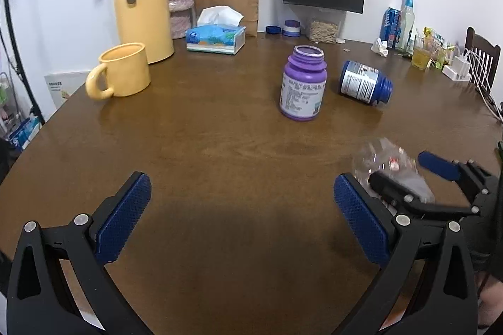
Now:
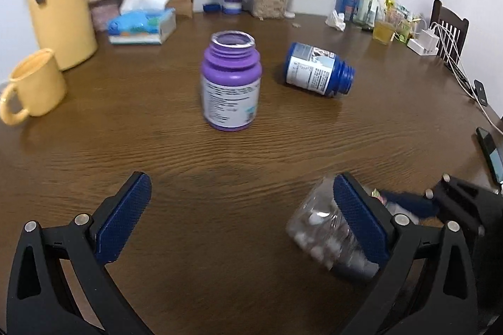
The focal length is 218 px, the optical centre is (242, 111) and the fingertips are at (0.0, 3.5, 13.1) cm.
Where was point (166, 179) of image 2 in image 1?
[252, 147]
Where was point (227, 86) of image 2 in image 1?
[304, 83]
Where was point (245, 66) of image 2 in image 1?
[317, 70]
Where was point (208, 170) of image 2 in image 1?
[285, 144]
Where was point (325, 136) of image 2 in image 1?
[370, 132]
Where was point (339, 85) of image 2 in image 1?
[380, 95]
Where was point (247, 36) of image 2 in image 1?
[318, 50]
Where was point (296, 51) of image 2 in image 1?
[349, 67]
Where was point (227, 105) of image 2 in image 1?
[302, 98]
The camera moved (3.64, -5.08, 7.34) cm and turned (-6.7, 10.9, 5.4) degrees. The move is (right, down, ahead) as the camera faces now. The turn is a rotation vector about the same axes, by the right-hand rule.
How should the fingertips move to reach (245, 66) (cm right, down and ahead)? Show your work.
Same point in image 1: (317, 70)
Lens distortion: too large to triangulate
Depth ≈ 19.9 cm
Right of the camera = (x - centre x) × depth / focal length = (245 - 242) × 19.9 / 218 = 0.3 cm
Down from the camera = (y - centre y) × depth / focal length = (66 - 111) × 19.9 / 218 = -4.1 cm
Offset = (right, down, depth) - fingertips = (0.3, -4.1, 19.9) - (0.0, 3.5, 13.1) = (0.3, -7.6, 6.8) cm
Would closing now pinch that exact spot? no
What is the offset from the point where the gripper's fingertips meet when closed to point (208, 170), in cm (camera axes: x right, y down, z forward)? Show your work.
Same point in image 1: (285, 144)
Lens distortion: small
Corrected for the turn = (285, 144) rotated by (6.7, -10.9, -5.4) degrees = (244, 116)
Parallax in y = 116 - 170 = -54 px
Pixels from centre = 116 - 111 = 5 px
Depth = (focal length × move down - pixels from centre × move ahead) / parallax = (218 × (-5.08) - 5 × 7.34) / (-54) = (-1107.44 - 36.7) / (-54) = -1144.14 / (-54) = 21.2 cm
Right of the camera ≈ -3.4 cm
Down from the camera ≈ 6.0 cm
Offset = (right, down, depth) - fingertips = (-3.4, 6.0, 21.2) - (0.0, 3.5, 13.1) = (-3.4, 2.5, 8.1) cm
Would closing now pinch that exact spot? no
